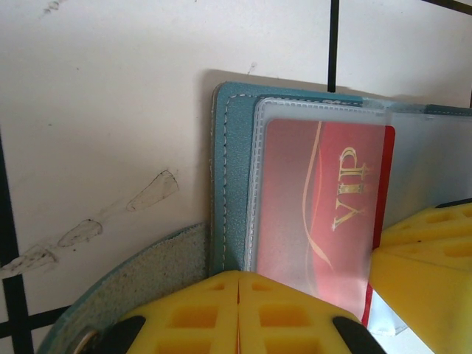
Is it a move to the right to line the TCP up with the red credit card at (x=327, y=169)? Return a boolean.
true

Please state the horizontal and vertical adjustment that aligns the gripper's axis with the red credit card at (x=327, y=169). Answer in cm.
right by 2.9 centimetres, then up by 3.2 centimetres

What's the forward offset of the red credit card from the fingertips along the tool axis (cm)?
1.9 centimetres

